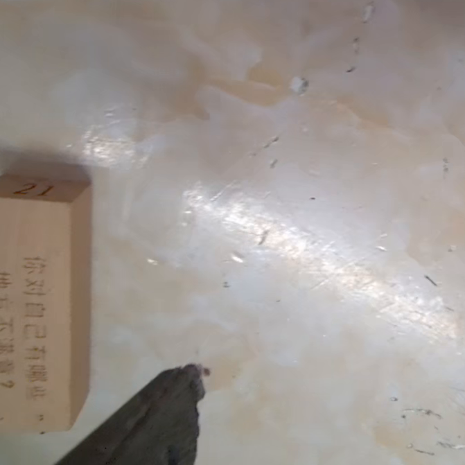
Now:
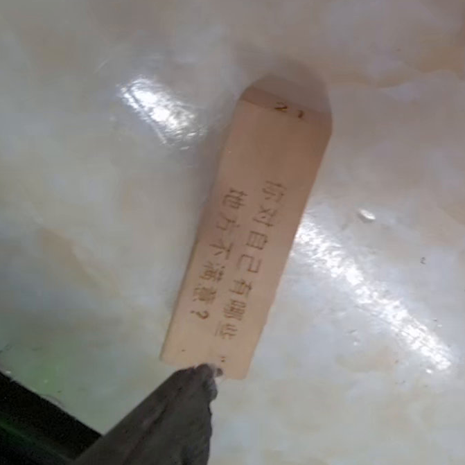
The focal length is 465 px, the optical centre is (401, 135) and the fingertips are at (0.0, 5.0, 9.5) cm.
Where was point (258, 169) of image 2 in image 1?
[12, 250]
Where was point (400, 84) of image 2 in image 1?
[148, 137]
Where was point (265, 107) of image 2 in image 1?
[0, 196]
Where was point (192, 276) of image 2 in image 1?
out of view
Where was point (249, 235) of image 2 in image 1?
[26, 307]
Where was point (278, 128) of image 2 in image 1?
[17, 211]
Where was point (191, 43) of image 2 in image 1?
out of view
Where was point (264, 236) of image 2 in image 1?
[40, 305]
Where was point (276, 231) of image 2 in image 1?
[50, 298]
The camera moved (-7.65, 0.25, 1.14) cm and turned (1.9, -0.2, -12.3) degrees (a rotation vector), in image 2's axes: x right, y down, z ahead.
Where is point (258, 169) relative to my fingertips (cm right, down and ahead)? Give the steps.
Same point in image 1: (12, 250)
Lens distortion: small
With the camera's turn undone = (12, 250) rotated by (-1.9, 0.2, 12.3) degrees = (-5, 180)
Parallax in x = -5 - 258 = -263 px
Pixels from centre = -5 - 401 = -406 px
Depth = (focal length · move right - pixels from centre · move ahead) / parallax = (465 · (-7.65) - (-406) · 1.14) / (-263) = (-3557.25 - (-462.84)) / (-263) = -3094.41 / (-263) = 11.8 cm
Right of the camera = (x - centre x) · depth / focal length = (258 - 401) · 11.8 / 465 = -3.6 cm
Down from the camera = (y - centre y) · depth / focal length = (169 - 135) · 11.8 / 465 = 0.9 cm
From the fingertips = (right, down, depth) - fingertips = (-3.6, 0.9, 11.8) - (0.0, 5.0, 9.5) = (-3.6, -4.1, 2.3) cm
Between the fingers? no
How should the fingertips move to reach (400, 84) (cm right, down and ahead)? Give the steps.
Same point in image 1: (148, 137)
Lens distortion: small
With the camera's turn undone = (148, 137) rotated by (-1.9, 0.2, 12.3) degrees = (154, 99)
Parallax in x = 154 - 400 = -246 px
Pixels from centre = 154 - 401 = -247 px
Depth = (focal length · move right - pixels from centre · move ahead) / parallax = (465 · (-7.65) - (-247) · 1.14) / (-246) = (-3557.25 - (-281.58)) / (-246) = -3275.67 / (-246) = 13.3 cm
Right of the camera = (x - centre x) · depth / focal length = (400 - 401) · 13.3 / 465 = 0.0 cm
Down from the camera = (y - centre y) · depth / focal length = (84 - 135) · 13.3 / 465 = -1.5 cm
From the fingertips = (right, down, depth) - fingertips = (0.0, -1.5, 13.3) - (0.0, 5.0, 9.5) = (0.0, -6.5, 3.8) cm
Between the fingers? no
